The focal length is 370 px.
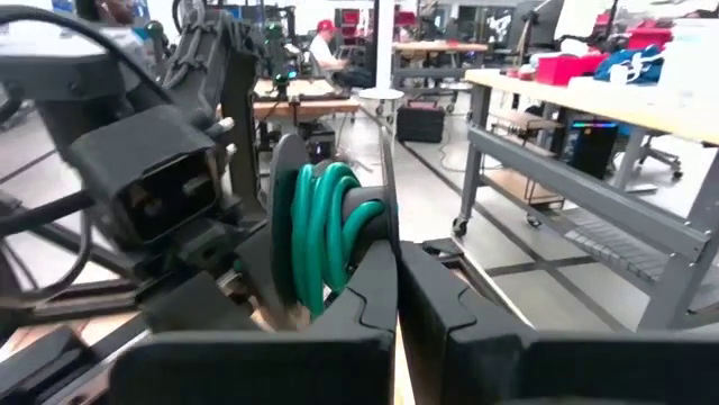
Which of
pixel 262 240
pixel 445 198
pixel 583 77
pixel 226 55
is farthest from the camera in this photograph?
pixel 445 198

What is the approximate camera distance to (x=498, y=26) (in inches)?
184.18

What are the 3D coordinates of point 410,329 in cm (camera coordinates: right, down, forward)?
(1.2, 3.0, 8.3)

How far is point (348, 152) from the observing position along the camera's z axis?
11.745 feet

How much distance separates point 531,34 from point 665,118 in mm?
2782

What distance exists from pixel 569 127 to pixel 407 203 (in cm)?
113.9

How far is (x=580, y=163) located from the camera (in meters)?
2.753

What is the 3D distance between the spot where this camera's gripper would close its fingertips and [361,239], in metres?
0.019

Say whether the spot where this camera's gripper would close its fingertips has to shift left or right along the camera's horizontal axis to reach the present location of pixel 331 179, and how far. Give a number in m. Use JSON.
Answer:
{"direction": "left", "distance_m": 0.020}

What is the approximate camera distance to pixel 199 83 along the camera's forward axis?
1.081ft

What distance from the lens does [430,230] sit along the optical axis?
2295 millimetres

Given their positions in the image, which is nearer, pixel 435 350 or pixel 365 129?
pixel 435 350

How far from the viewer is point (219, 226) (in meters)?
0.183

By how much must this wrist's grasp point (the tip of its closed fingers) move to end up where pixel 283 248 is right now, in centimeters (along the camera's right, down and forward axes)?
(-3.6, -0.2, 1.3)

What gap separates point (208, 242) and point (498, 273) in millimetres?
1932

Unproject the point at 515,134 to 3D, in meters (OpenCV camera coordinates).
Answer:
(0.786, -0.323, 1.806)

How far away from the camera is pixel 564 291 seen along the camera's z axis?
5.813ft

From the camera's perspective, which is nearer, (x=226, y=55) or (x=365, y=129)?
(x=226, y=55)

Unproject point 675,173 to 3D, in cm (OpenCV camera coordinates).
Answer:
(267.5, -21.1, 301.7)

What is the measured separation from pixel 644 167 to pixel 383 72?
2463 mm

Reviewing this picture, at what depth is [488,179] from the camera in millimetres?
1957

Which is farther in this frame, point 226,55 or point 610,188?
point 610,188

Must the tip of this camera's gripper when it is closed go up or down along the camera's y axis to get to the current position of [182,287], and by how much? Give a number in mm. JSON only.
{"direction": "down", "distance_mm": 21}

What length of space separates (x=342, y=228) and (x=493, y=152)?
1.779 m

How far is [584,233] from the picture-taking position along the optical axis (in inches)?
54.37

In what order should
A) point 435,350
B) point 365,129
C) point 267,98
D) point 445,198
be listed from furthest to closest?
point 365,129, point 445,198, point 267,98, point 435,350

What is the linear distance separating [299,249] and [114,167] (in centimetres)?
8.9
